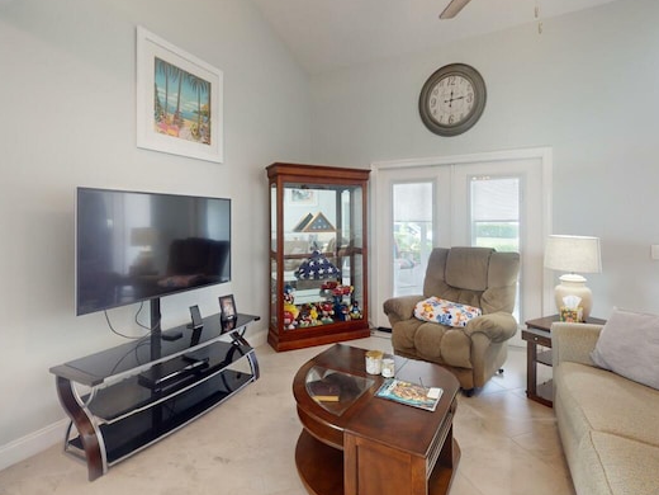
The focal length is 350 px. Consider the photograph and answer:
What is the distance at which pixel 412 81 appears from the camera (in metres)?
3.83

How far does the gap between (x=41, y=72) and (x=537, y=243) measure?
3927 mm

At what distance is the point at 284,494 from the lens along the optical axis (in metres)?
1.61

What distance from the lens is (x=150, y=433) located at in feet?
6.49

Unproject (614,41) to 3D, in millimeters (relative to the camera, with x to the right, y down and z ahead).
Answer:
(2388, -1728, 2952)

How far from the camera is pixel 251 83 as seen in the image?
3533 mm

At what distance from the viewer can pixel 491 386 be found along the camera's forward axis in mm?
2653

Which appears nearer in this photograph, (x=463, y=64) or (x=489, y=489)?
(x=489, y=489)

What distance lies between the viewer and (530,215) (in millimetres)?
3334

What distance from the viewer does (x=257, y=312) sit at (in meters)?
3.64

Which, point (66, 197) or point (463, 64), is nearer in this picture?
point (66, 197)

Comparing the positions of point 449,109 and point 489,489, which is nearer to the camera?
point 489,489

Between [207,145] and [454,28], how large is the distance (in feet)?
8.64

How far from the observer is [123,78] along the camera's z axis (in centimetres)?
234

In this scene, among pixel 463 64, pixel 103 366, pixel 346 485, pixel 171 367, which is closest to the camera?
pixel 346 485

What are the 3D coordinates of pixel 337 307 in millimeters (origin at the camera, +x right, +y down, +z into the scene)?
(91, 668, 3865)

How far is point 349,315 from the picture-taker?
3.87m

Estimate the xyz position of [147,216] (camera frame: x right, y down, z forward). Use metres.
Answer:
(-1.14, -0.19, 2.19)

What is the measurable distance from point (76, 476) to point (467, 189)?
3.70 meters

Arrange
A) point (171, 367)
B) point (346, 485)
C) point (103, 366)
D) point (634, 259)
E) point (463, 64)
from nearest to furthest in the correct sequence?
point (346, 485), point (103, 366), point (171, 367), point (634, 259), point (463, 64)

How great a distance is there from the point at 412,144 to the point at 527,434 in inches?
114

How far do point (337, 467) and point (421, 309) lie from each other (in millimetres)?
1418

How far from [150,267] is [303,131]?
279cm
